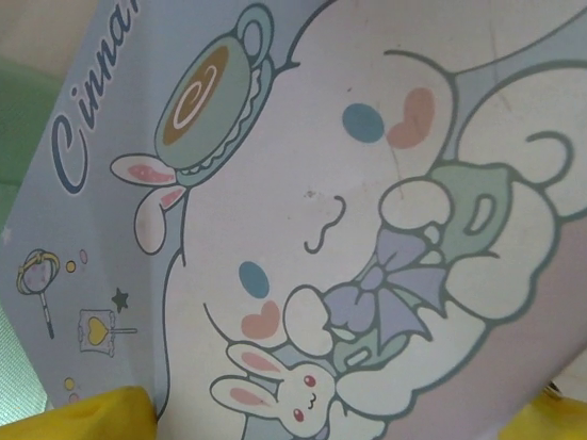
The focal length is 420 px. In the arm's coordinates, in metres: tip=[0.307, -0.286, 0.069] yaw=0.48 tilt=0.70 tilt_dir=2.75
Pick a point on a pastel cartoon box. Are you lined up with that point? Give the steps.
Pastel cartoon box: at (328, 213)
Going straight down, the gripper lands at: (326, 410)
Gap right in the image: about 0.012 m
Gap up in the image: about 0.040 m
Image right, in the arm's axes = (cos(yaw), sin(yaw)) = (cos(0.48), sin(0.48)) = (0.887, 0.462)
Image up, in the arm's axes = (-sin(yaw), cos(yaw)) = (-0.462, 0.887)
Move = gap right * image right + gap up * image up = 0.012 * (0.887, 0.462) + 0.040 * (-0.462, 0.887) = (-0.008, 0.041) m
Target = tip + move = (0.307, -0.286) + (-0.008, 0.041) = (0.299, -0.245) m
Distance to move = sqrt((-0.008)^2 + 0.041^2) = 0.042 m
Lined up (within 0.02 m)? 0.042 >= 0.02, so no
